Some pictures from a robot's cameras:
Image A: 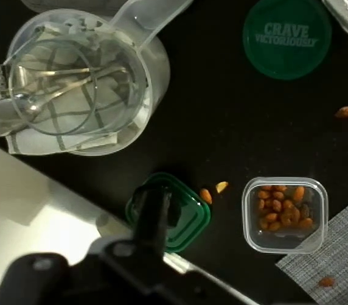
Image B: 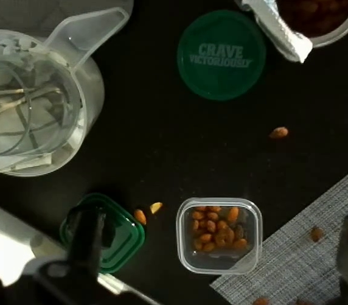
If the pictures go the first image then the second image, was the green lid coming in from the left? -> No
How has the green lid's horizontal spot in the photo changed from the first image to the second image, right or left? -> Left
